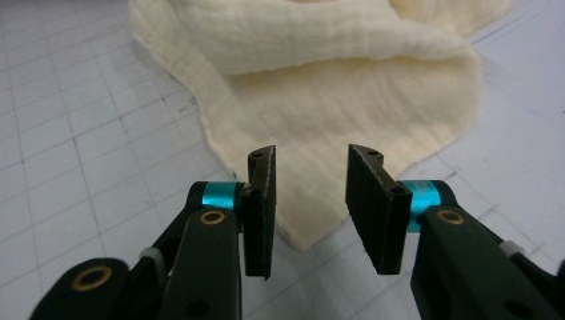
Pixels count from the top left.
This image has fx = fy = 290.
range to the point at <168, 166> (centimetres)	13.4
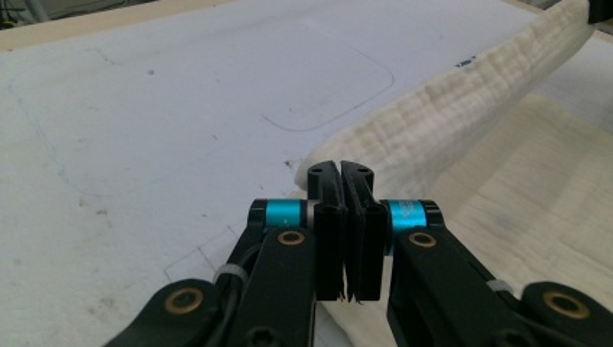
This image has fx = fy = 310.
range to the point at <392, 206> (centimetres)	8.5
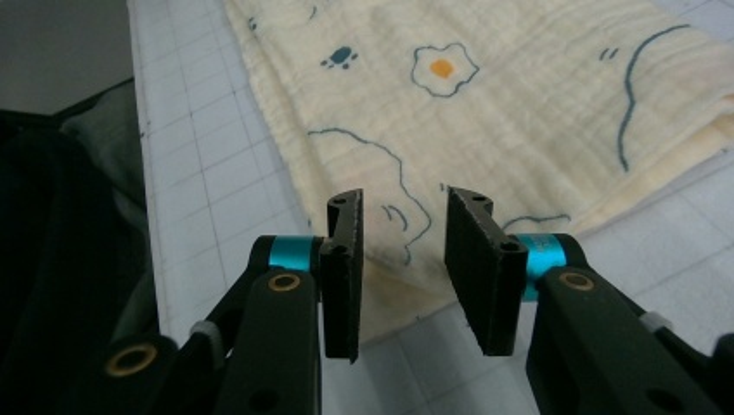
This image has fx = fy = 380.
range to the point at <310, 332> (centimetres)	5.5
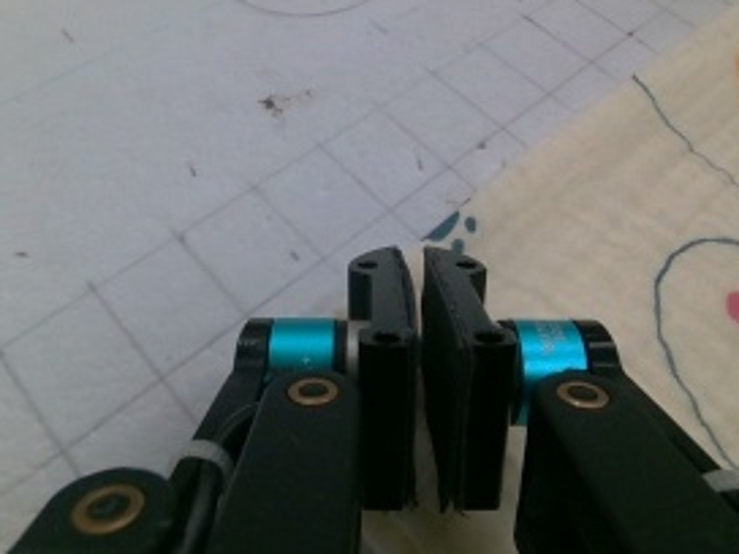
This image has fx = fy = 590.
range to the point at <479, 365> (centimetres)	7.4
